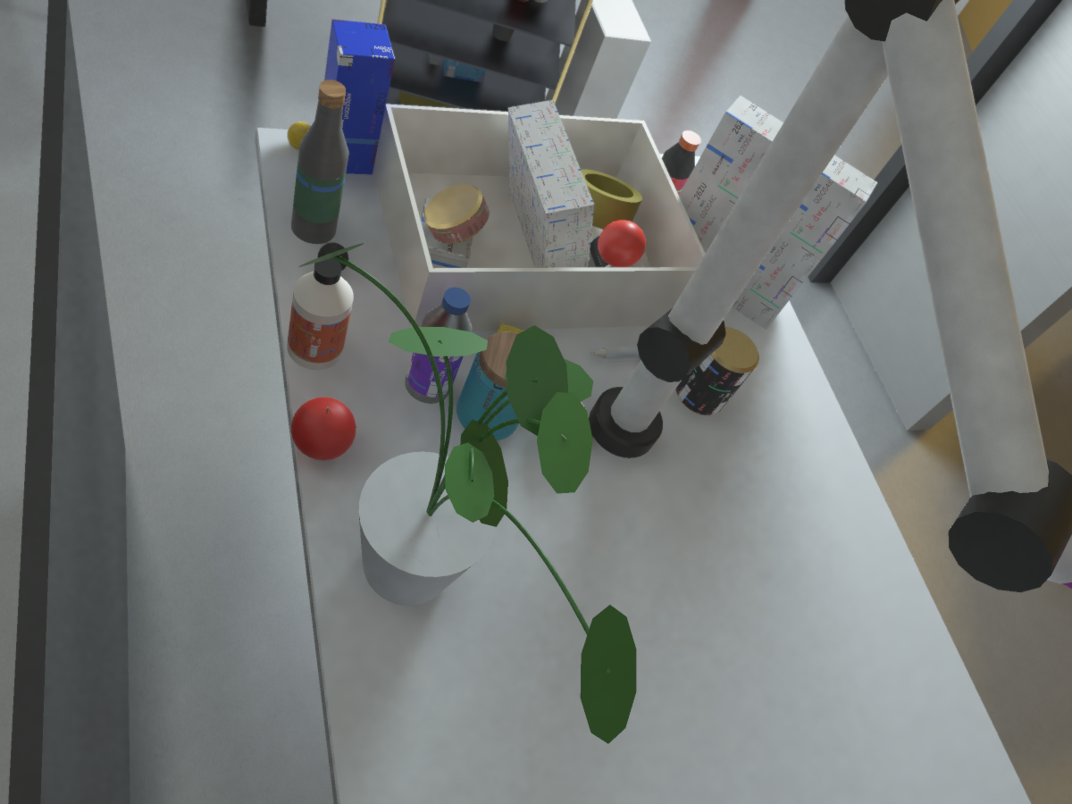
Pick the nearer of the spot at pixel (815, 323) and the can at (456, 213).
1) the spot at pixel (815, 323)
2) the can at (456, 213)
2)
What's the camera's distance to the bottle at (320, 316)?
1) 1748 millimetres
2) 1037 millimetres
2)
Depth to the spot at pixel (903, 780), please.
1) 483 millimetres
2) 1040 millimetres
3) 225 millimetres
2)
